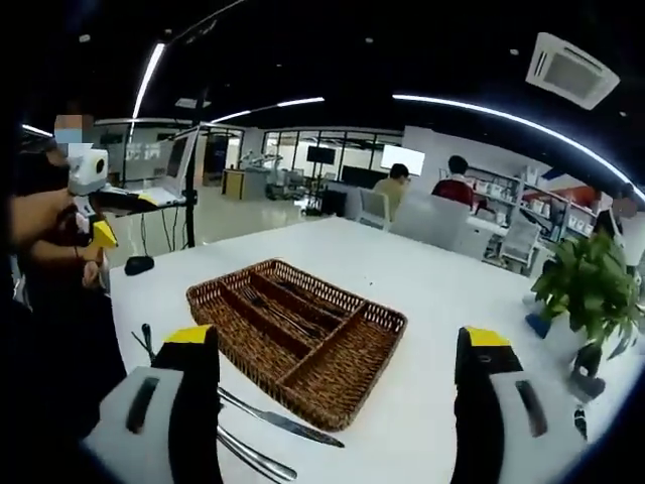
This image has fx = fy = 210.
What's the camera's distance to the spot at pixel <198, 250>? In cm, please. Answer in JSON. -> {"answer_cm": 58.4}
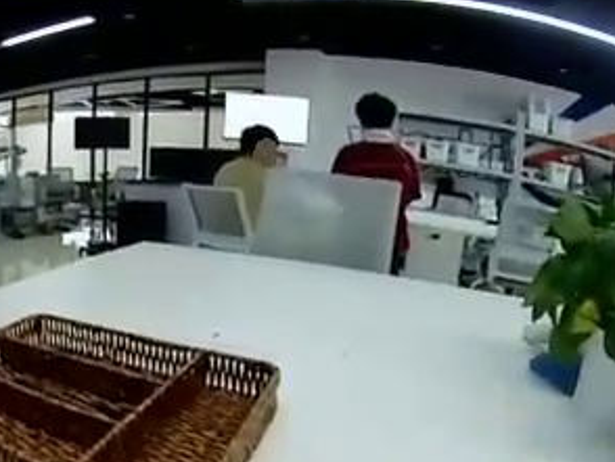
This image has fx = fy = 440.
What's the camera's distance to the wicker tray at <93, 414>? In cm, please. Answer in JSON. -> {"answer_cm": 32.0}
